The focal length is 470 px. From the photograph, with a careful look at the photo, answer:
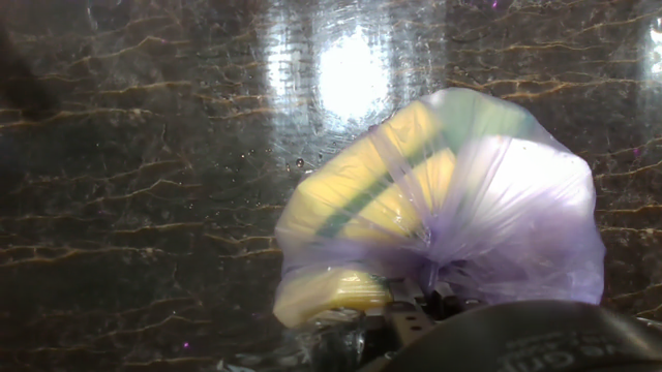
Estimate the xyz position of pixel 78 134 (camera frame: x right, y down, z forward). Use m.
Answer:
(-0.274, -0.057, 0.496)

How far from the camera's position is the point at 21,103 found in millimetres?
497

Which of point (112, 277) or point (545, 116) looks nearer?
point (545, 116)

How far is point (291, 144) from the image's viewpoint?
485mm

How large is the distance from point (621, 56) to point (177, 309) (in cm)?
52.0

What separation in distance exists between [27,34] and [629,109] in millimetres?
618

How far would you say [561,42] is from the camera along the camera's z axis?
0.460 meters

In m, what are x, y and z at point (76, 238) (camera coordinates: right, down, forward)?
(-0.281, 0.053, 0.505)

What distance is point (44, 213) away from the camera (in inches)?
19.88

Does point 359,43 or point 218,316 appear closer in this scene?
point 359,43

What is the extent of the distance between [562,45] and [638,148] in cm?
12.6

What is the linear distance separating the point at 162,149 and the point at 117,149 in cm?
4.9

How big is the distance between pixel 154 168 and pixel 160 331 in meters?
0.176

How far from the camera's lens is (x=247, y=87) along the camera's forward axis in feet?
1.582

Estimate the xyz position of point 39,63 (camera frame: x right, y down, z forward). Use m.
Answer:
(-0.313, -0.132, 0.493)

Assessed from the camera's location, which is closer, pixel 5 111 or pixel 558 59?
pixel 558 59

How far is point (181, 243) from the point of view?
1.639 ft

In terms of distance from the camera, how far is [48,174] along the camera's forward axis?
1.645 ft

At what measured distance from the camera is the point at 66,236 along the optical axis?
506mm

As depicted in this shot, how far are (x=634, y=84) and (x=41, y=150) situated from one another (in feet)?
1.996

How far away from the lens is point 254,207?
0.492 metres
